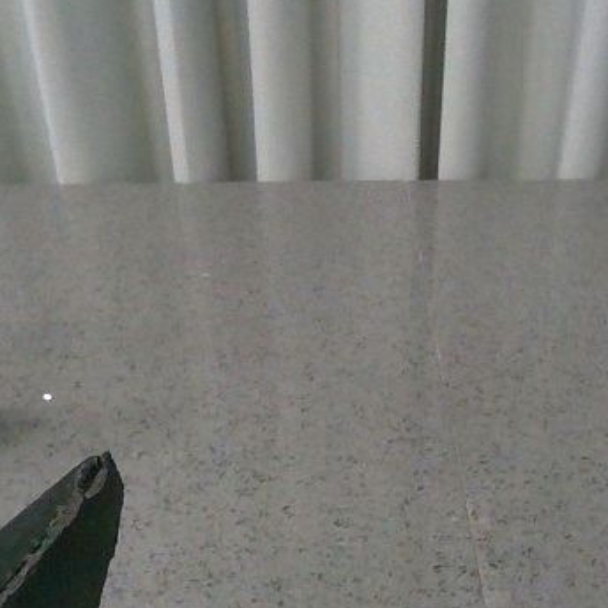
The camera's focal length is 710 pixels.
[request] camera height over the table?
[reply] 23.4 cm.
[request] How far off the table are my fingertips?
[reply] 16.3 cm.
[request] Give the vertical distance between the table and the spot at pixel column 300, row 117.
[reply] 5.4 cm.
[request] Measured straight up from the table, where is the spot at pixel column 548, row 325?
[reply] 0.0 cm.
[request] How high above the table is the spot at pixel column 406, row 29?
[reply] 13.5 cm.
